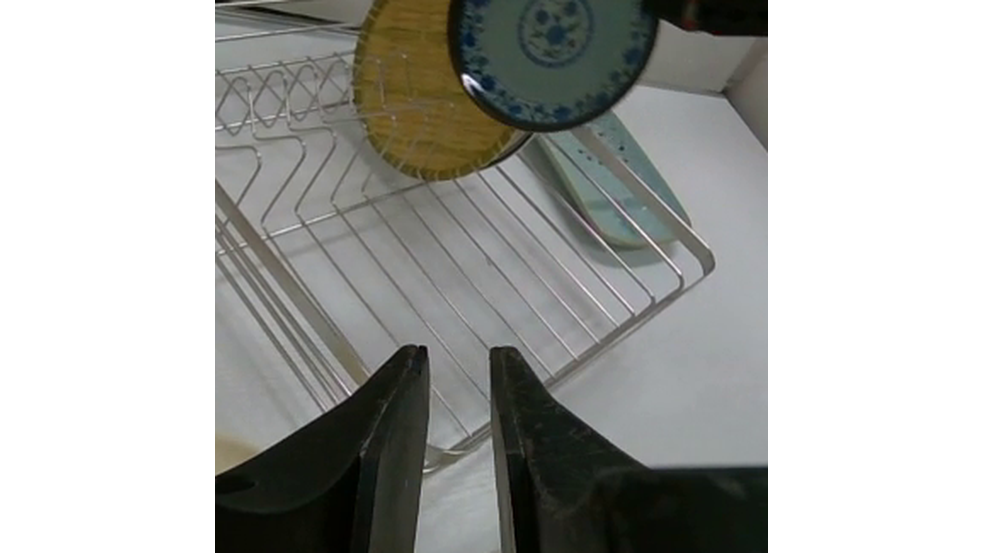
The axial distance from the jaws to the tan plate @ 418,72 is 40 centimeters.
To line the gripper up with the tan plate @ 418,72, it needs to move 4 centimeters to the left.
